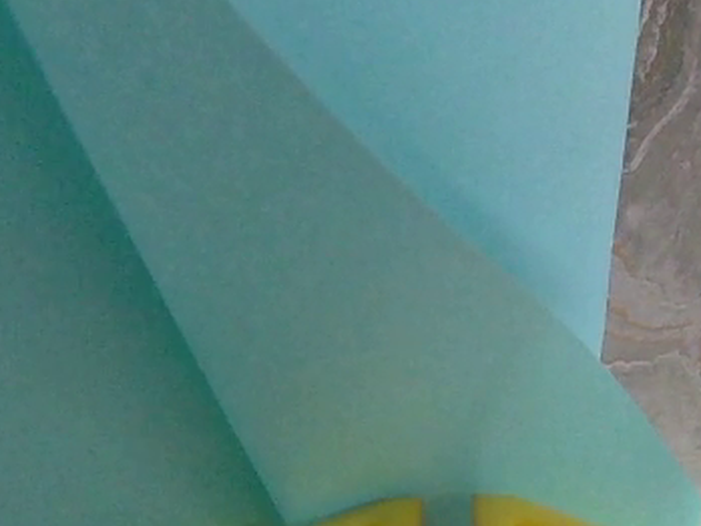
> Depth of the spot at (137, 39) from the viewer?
around 6 centimetres
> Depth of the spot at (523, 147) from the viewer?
around 9 centimetres
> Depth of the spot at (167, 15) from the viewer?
around 6 centimetres
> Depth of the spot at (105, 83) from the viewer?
around 6 centimetres
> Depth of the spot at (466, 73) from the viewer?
around 8 centimetres
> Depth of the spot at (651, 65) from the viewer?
around 11 centimetres
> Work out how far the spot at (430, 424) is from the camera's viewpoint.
around 9 centimetres
